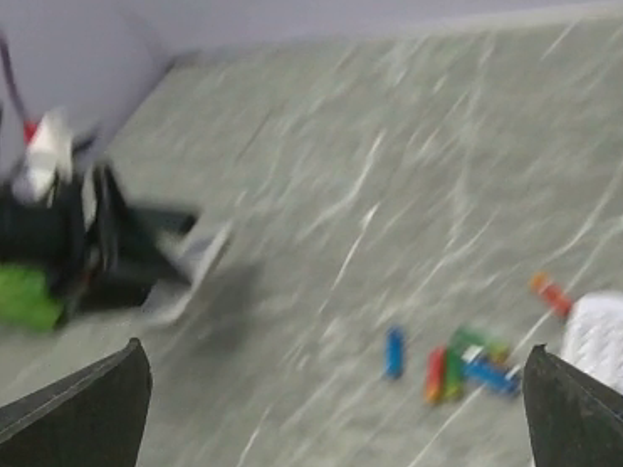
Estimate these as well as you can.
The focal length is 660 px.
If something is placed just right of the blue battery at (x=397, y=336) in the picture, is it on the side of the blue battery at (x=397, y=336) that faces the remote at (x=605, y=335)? yes
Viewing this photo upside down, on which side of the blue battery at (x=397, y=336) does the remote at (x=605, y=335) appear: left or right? left
